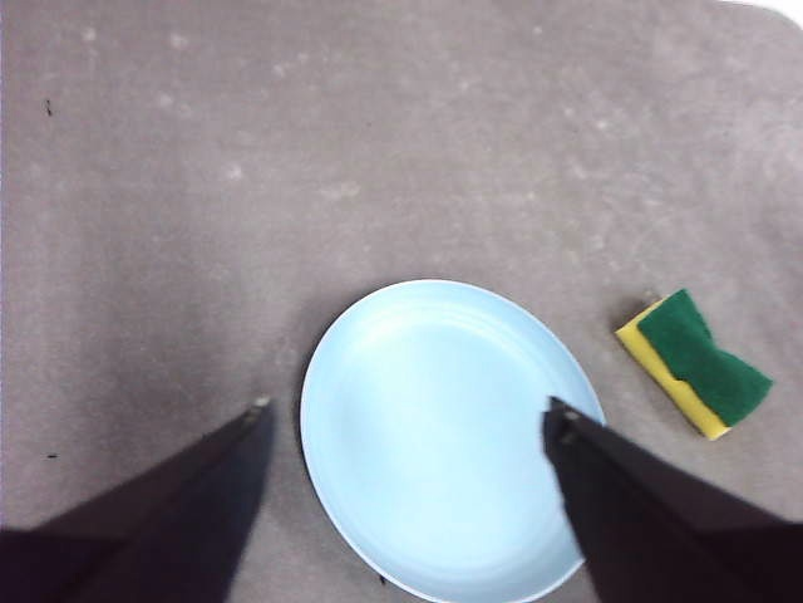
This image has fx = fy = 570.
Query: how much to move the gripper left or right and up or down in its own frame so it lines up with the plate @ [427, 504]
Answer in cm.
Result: right: 0.8 and down: 16.0
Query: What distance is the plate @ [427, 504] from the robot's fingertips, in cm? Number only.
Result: 23.4
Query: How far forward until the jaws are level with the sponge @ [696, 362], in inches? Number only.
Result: 10.8
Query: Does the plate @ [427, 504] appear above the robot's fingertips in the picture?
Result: no
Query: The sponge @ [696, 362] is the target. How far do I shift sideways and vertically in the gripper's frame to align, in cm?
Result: right: 20.9 and down: 11.8
